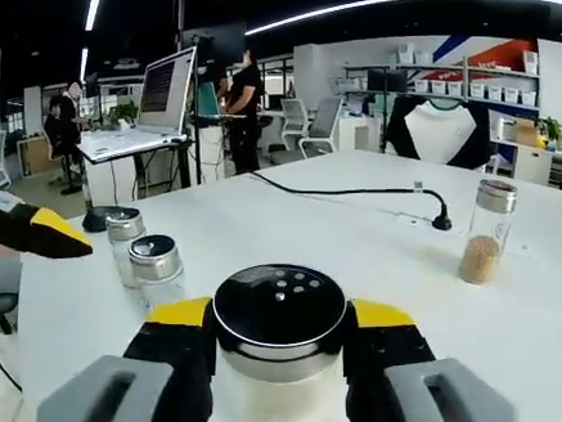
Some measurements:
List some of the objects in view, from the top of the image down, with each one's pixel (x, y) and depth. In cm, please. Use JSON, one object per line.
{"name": "white storage bin", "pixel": [454, 89], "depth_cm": 382.2}
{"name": "white storage bin", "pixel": [477, 90], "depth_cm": 347.8}
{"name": "laptop", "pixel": [162, 104], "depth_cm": 72.0}
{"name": "laptop", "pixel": [208, 110], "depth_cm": 179.8}
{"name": "green potted plant", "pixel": [127, 111], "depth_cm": 265.7}
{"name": "office chair", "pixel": [295, 125], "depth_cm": 373.5}
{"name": "office chair", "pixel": [319, 139], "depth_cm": 209.8}
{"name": "black power cable", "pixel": [441, 221], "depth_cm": 39.4}
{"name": "glass jar with silver lid", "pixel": [125, 225], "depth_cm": 24.9}

